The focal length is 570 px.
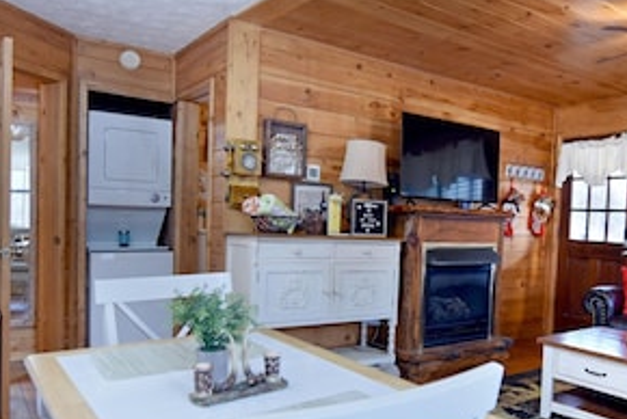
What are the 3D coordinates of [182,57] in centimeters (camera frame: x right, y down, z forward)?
(-98, -118, 472)

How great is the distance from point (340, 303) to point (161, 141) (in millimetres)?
2096

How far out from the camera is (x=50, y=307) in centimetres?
447

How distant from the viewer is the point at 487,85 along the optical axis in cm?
504

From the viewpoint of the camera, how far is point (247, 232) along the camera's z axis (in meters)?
3.91

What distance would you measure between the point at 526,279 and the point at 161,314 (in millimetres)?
3395

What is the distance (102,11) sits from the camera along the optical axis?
3.87 metres

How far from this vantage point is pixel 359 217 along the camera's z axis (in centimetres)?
413

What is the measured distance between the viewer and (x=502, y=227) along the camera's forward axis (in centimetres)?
466

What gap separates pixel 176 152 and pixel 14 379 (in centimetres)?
201

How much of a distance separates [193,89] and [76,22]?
0.84 metres

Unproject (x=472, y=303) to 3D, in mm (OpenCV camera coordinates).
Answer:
(1317, 774, 4442)

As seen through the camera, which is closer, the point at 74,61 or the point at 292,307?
the point at 292,307

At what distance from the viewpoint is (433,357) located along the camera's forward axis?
409 cm

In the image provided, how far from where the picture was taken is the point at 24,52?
4042 millimetres

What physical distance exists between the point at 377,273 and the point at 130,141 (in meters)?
2.23

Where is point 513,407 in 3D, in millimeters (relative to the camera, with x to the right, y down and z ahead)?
(1213, 1192, 3196)

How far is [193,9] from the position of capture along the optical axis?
3740 mm

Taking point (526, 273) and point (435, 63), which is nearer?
point (435, 63)

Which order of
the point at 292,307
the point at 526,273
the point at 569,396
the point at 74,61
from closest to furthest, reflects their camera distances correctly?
the point at 569,396
the point at 292,307
the point at 74,61
the point at 526,273

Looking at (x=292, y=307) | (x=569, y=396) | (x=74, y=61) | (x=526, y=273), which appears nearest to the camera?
(x=569, y=396)

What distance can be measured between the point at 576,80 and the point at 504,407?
2.95m

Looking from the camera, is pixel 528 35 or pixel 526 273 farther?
pixel 526 273
